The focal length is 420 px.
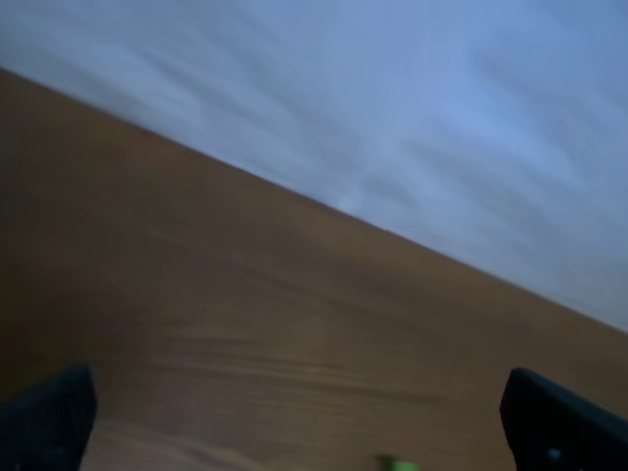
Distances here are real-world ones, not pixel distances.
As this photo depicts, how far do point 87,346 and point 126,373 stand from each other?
0.154ft

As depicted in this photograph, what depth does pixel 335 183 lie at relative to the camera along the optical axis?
65.5 cm

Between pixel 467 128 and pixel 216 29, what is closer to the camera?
pixel 216 29

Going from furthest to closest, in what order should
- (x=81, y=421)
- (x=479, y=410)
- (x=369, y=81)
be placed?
(x=479, y=410)
(x=369, y=81)
(x=81, y=421)

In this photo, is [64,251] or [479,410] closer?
[64,251]

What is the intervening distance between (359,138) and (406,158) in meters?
0.077

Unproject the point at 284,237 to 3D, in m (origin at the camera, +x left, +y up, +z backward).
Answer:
(0.043, -0.003, -0.611)

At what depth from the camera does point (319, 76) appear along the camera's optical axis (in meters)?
0.523

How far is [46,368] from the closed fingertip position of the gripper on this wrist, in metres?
0.380

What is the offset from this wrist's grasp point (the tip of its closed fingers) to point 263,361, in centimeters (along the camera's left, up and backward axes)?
(5.4, -11.0, -38.9)

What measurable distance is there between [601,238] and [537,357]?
222mm

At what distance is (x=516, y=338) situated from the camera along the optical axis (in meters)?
0.736

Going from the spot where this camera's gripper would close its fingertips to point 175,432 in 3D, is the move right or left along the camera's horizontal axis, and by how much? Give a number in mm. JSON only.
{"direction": "left", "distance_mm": 129}

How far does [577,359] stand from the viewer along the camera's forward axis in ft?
2.586

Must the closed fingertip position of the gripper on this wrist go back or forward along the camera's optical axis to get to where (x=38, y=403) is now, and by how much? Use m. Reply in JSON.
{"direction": "back", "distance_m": 0.018}

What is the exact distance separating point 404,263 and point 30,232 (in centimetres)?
52.9

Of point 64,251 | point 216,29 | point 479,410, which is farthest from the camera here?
point 479,410

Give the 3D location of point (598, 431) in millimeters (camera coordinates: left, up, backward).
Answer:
(-45, -31, -68)

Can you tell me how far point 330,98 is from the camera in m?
0.544

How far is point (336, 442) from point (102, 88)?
53.7 centimetres

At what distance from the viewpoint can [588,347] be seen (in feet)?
2.712

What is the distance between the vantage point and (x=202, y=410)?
42.3 centimetres

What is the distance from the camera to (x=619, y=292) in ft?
2.649

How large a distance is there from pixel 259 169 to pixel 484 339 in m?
0.451

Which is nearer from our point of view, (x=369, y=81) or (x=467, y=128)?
(x=369, y=81)

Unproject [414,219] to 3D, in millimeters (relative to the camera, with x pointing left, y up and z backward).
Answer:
(-162, 27, -700)

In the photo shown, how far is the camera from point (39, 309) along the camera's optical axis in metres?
0.402
